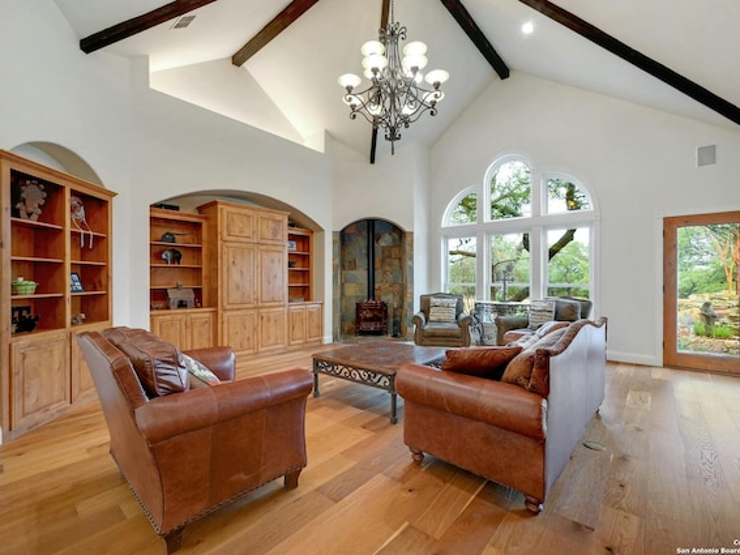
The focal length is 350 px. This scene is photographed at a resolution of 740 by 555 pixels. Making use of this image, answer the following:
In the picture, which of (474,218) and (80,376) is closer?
(80,376)

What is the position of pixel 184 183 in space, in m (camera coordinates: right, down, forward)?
(-2.46, -1.25, 4.70)

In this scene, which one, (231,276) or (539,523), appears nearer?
(539,523)

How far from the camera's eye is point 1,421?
2.59 metres

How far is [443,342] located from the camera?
5271mm

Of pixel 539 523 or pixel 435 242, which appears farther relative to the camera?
pixel 435 242

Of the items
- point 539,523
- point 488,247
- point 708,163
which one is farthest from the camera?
point 488,247

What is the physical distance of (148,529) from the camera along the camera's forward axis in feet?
5.58

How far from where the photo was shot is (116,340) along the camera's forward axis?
189 centimetres

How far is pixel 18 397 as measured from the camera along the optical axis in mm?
2709

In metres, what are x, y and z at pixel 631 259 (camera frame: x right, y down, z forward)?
(3.64, -0.26, 4.93)

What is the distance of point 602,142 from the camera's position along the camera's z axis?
201 inches

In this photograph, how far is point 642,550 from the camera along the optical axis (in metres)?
1.56

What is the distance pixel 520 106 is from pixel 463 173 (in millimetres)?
1344

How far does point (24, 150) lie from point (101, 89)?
104 centimetres

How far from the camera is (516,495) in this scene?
1.97m

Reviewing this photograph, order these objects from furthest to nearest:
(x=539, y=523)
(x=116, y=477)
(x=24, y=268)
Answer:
(x=24, y=268) > (x=116, y=477) > (x=539, y=523)

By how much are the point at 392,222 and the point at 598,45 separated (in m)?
3.82

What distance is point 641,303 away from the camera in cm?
486

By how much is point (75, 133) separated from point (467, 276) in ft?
19.1

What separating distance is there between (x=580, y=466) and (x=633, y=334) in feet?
11.7

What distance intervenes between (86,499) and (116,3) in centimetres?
403

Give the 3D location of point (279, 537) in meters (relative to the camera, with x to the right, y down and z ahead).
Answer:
(-0.42, 1.21, 1.65)
